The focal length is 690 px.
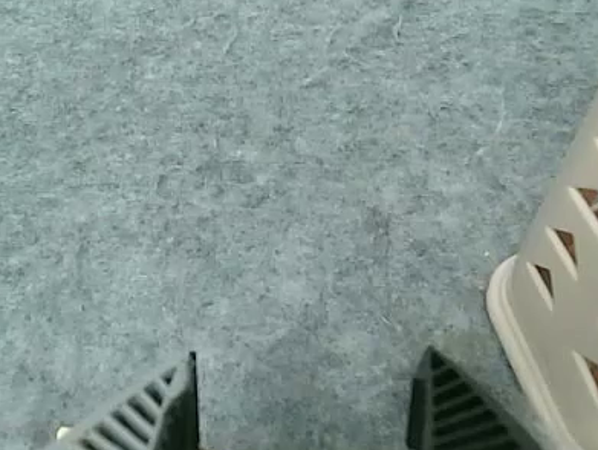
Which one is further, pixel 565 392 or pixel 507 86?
pixel 507 86

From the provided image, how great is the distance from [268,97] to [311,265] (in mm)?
59

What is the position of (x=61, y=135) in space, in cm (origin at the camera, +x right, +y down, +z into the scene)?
(-7.2, -2.7, 20.9)

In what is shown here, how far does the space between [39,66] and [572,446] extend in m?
0.188

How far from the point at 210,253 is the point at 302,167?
0.039 metres

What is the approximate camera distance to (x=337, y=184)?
20.9 centimetres

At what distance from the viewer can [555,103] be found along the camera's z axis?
230mm

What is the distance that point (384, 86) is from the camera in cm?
22.7

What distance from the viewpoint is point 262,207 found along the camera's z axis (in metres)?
0.204

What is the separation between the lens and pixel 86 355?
0.180 metres

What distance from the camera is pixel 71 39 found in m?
0.225

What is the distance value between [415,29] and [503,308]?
0.102m

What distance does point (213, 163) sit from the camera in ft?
0.686

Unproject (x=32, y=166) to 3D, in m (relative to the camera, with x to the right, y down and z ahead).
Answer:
(-0.079, -0.018, 0.203)

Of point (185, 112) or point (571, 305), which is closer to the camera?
point (571, 305)

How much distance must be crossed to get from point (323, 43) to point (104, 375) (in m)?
0.128

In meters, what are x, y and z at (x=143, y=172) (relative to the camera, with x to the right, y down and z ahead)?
(-0.047, -0.016, 0.206)

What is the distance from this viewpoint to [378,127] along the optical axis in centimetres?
21.9

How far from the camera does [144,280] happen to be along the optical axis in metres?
0.190

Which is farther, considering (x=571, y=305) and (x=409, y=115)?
(x=409, y=115)
